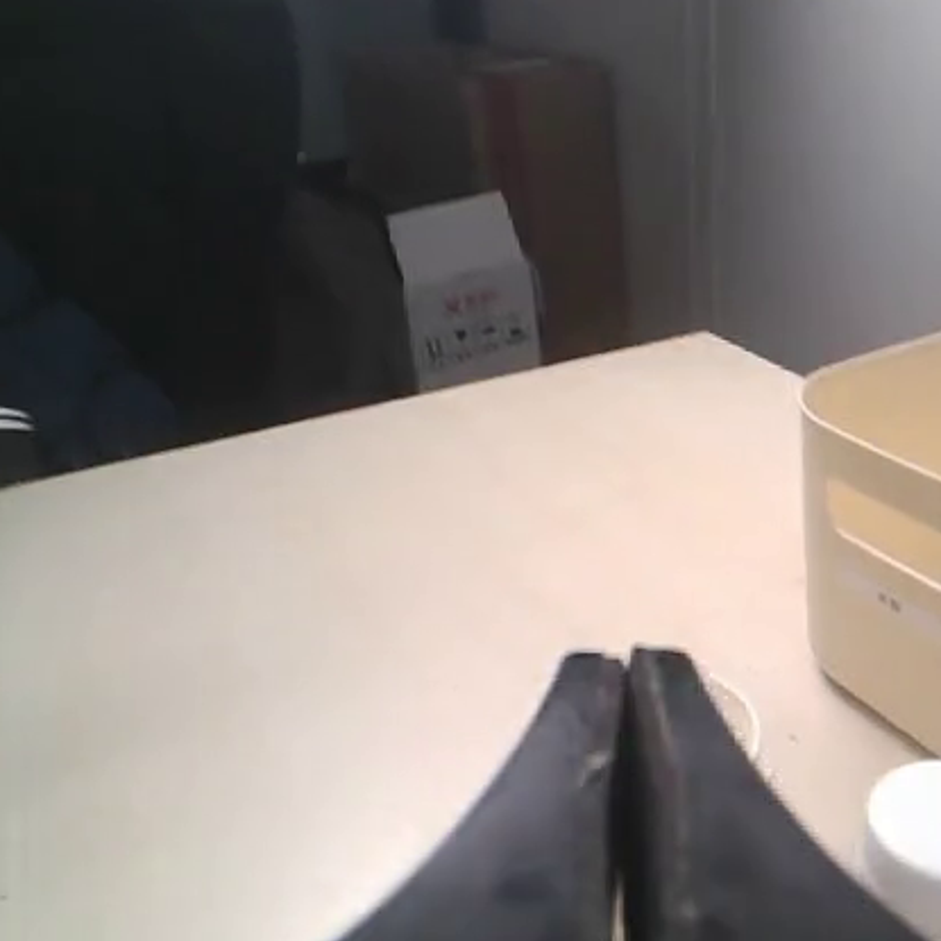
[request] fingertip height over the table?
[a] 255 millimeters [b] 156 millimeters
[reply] a
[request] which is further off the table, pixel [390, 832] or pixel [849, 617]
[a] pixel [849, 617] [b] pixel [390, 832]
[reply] a
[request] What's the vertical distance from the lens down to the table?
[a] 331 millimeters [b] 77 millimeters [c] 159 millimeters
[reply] a
